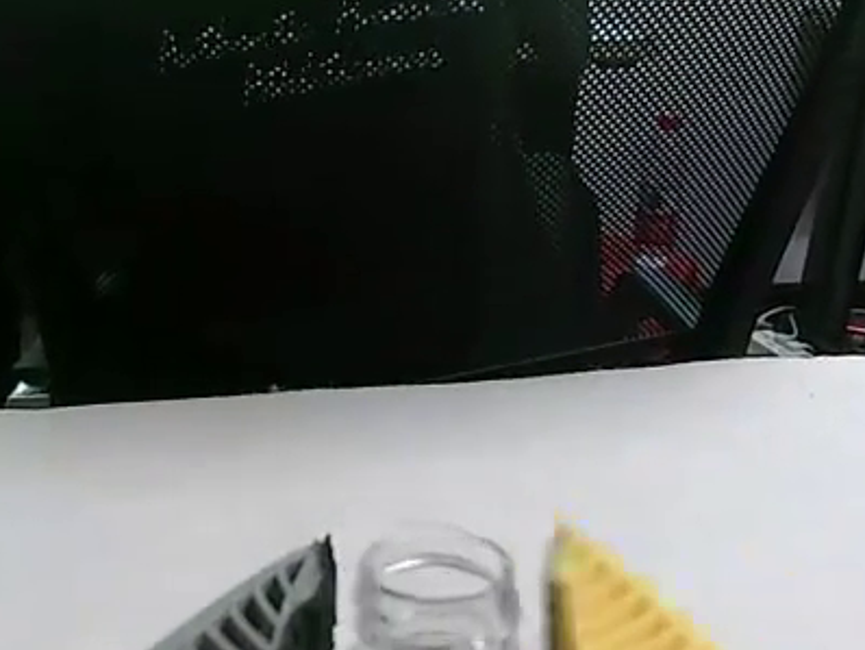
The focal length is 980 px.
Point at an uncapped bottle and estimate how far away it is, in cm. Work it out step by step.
Location: (437, 627)
Edges: (355, 613), (518, 613)
Apparent size = 518 − 355 = 163 px
Real size ≈ 5.1 cm
Depth = focal length × real size / apparent size = 980 × 5.1 / 163 = 30.7 cm
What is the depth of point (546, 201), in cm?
52.3
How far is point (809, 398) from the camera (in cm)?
45.2
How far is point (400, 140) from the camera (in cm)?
48.8
